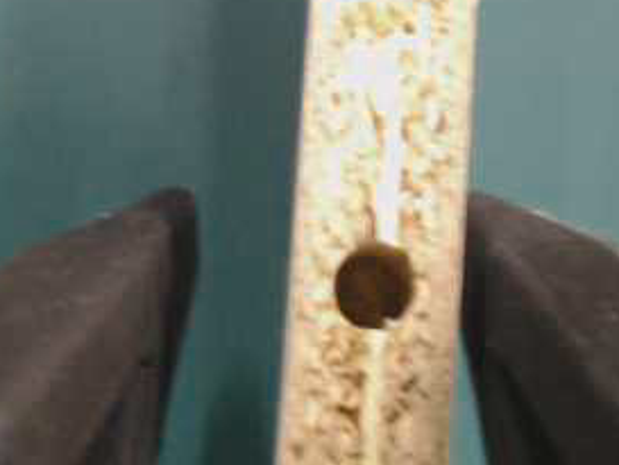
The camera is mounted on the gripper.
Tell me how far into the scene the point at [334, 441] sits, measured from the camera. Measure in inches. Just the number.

5.4

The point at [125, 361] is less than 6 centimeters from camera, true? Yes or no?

no

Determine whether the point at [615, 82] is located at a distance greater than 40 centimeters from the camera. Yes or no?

no

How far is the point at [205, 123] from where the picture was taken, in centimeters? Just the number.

19.2

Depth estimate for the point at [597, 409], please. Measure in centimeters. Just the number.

10.3

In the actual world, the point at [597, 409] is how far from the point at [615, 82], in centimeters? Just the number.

10.3

